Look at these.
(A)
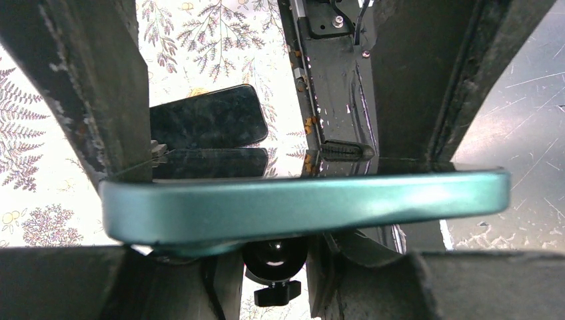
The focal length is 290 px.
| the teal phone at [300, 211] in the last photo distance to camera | 2.0 inches |
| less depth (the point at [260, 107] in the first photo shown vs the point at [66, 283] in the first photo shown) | The point at [66, 283] in the first photo shown |
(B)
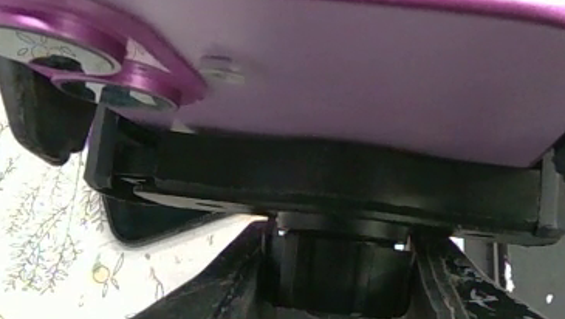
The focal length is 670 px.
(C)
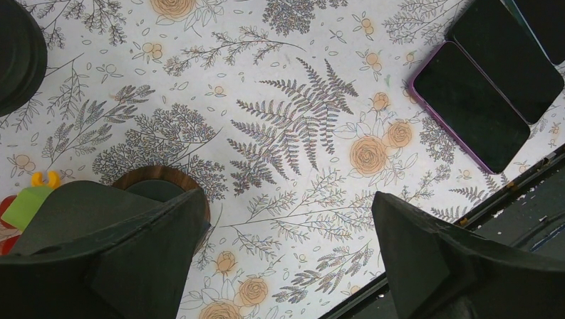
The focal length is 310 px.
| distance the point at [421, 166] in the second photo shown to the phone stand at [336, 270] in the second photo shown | 1.0 inches |
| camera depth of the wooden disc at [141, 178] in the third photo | 10.7 inches |
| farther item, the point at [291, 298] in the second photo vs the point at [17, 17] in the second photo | The point at [291, 298] in the second photo |
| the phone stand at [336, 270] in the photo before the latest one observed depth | 4.5 inches |
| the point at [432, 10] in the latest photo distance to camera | 12.6 inches |
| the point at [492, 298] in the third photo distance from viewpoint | 2.4 inches |
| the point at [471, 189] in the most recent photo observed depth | 12.9 inches |
